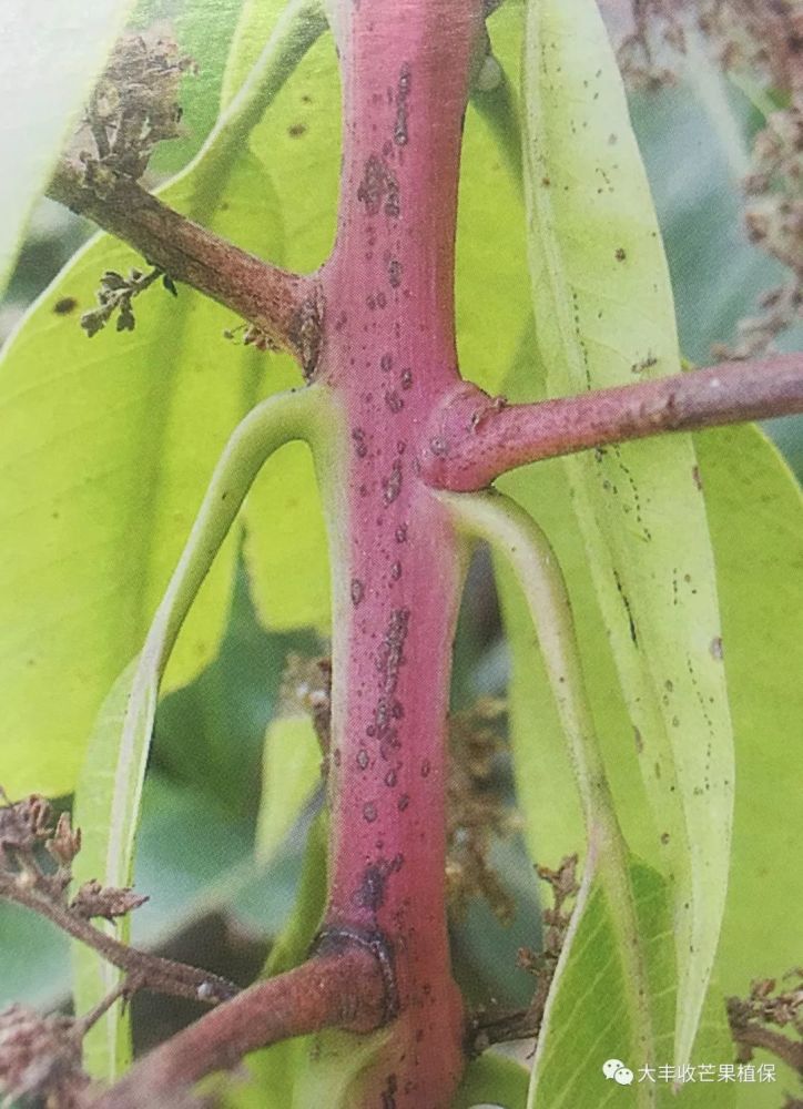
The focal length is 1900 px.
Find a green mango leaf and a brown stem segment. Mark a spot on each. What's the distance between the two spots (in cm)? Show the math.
Green mango leaf: at (140, 704), depth ≈ 20.7 cm
Brown stem segment: at (201, 258), depth ≈ 20.6 cm
Offset in the image plane ≈ 4.9 cm
Depth offset = 20.7 − 20.6 = 0.1 cm
Distance = √(offset in the image plane² + depth offset²) = √(4.9² + 0.1²) = 4.9 cm
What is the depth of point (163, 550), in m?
0.215
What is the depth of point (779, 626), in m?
0.210
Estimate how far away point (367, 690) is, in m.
0.206
